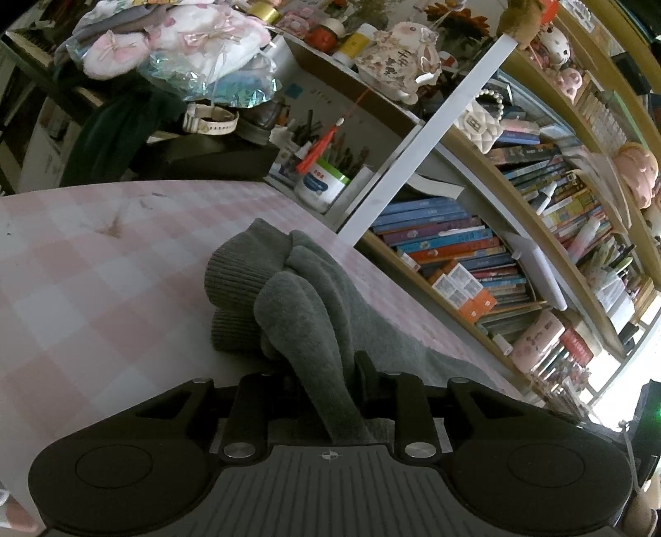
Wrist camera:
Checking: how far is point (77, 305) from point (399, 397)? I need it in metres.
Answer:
0.131
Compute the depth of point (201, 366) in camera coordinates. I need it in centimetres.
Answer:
12.9
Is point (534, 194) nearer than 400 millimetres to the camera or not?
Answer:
no
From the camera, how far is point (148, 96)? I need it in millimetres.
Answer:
262
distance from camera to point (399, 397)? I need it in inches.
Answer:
3.3
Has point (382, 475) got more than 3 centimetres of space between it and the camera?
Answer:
yes
